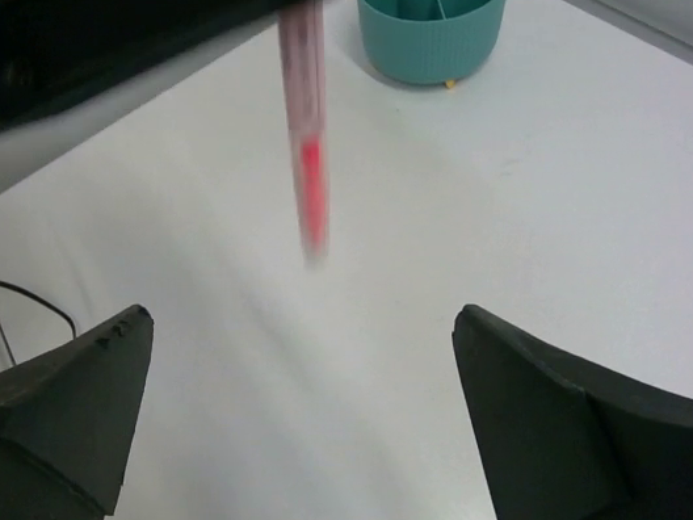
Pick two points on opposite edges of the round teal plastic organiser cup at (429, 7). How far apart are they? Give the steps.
True size ≈ 13.6 cm
Edge pixels: (358, 7), (503, 7)
Size in pixels = 503 - 358 = 145 px
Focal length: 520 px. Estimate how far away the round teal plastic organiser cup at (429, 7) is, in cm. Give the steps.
Depth = focal length × true size / size in pixels = 520 × 13.6 / 145 = 48.8 cm
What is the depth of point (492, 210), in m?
0.464
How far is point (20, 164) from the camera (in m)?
0.619
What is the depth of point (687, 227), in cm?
42.7
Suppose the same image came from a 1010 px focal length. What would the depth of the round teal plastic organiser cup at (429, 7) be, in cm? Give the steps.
Depth = focal length × true size / size in pixels = 1010 × 13.6 / 145 = 94.7 cm
